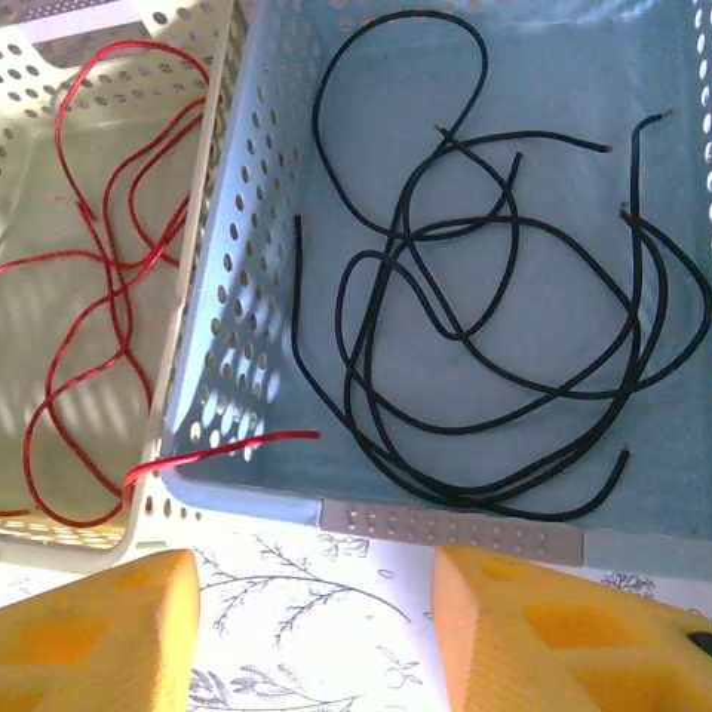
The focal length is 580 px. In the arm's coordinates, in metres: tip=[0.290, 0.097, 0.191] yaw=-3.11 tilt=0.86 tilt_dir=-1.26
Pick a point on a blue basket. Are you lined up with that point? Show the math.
Blue basket: pixel (467, 528)
Where the gripper would land if lowered straight down: (439, 579)
Gap right in the image ≈ 0.019 m
Gap up in the image ≈ 0.013 m
Image right, in the arm's axes = (cos(yaw), sin(yaw)) = (cos(-3.11), sin(-3.11)) = (-1.000, -0.032)
Image up, in the arm's axes = (-sin(yaw), cos(yaw)) = (0.032, -1.000)
Move = gap right * image right + gap up * image up = 0.019 * (-1.000, -0.032) + 0.013 * (0.032, -1.000) = (-0.019, -0.014) m
New position = tip + move = (0.290, 0.097) + (-0.019, -0.014) = (0.271, 0.083) m
Distance to move = sqrt((-0.019)^2 + (-0.014)^2) = 0.024 m
Lined up (within 0.02 m)? 0.024 >= 0.02, so no
